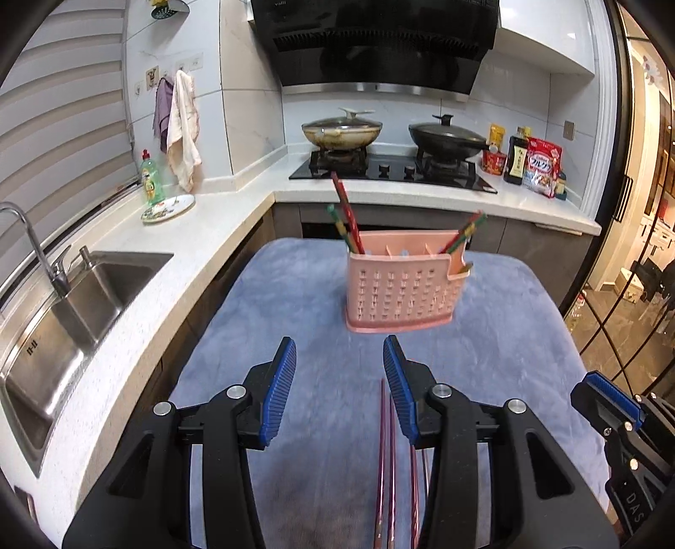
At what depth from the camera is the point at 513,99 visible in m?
0.879

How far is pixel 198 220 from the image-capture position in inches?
24.86

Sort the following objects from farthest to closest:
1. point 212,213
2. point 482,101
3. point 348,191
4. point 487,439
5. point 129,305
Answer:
point 482,101
point 348,191
point 212,213
point 129,305
point 487,439

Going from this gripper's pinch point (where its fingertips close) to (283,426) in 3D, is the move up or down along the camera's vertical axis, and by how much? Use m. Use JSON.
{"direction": "down", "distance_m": 0.157}

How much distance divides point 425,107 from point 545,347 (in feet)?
3.800

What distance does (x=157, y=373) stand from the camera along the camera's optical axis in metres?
0.318

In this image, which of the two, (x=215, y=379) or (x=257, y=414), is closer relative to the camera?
(x=257, y=414)

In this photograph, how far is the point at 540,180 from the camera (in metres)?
0.832

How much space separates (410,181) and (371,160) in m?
0.305

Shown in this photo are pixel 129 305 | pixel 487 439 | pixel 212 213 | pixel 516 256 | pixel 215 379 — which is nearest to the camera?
pixel 487 439

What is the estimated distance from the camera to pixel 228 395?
0.243 feet

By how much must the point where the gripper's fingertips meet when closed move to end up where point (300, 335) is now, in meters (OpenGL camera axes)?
(-0.059, -0.063, -0.270)

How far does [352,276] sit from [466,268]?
6.95 inches

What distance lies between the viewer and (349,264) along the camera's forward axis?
336 mm

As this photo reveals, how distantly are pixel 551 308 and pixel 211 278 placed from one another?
28.68 inches

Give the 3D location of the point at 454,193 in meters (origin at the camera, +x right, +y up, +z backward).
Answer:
(0.377, 0.263, -0.758)

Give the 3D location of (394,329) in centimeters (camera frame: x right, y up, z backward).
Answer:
(9.0, -8.8, -40.5)

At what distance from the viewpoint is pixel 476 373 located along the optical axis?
1.087 feet

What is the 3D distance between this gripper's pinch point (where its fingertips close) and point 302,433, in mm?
221

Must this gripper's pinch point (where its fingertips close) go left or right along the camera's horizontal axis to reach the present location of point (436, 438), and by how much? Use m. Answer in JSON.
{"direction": "right", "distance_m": 0.029}

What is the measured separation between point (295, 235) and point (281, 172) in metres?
0.287

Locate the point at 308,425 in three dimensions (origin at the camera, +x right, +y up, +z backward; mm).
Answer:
(-38, -190, -284)

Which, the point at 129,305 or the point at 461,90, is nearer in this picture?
the point at 129,305

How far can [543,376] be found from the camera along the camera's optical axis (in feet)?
1.000

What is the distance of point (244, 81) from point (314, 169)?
446 mm

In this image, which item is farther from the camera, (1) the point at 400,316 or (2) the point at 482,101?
(2) the point at 482,101

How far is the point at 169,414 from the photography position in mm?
62
